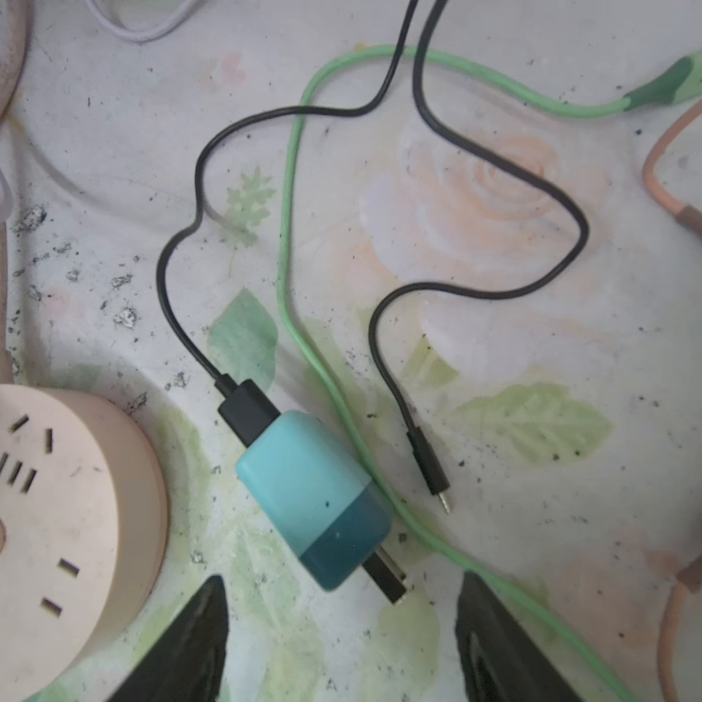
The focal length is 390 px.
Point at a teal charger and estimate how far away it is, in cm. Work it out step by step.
Position in the image: (308, 484)
Edges: (262, 431), (368, 559)
Size in the image = sqrt((368 - 262)^2 + (559 - 431)^2) = 166 px
Actual size: about 4.5 cm
Distance = focal length * actual size / size in the image = 390 * 4.5 / 166 = 10.6 cm
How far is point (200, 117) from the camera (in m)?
0.180
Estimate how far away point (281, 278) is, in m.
0.164
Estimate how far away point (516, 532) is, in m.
0.140
